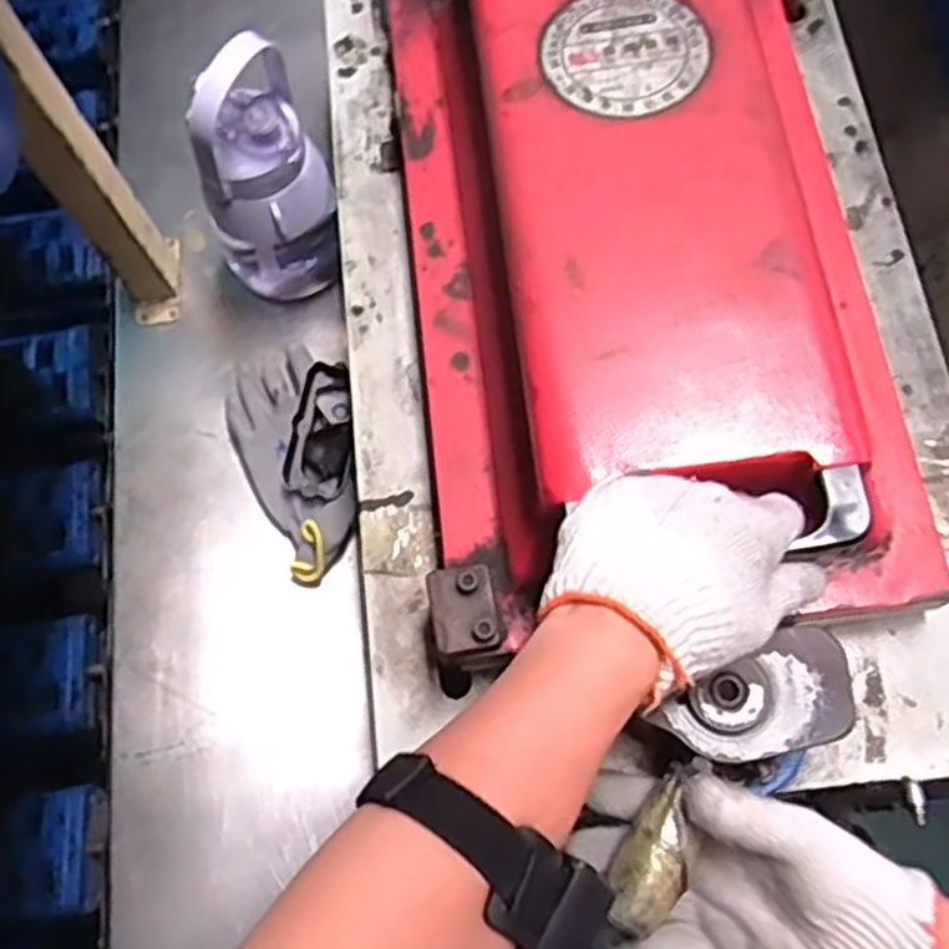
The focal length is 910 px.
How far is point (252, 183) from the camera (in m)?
0.696
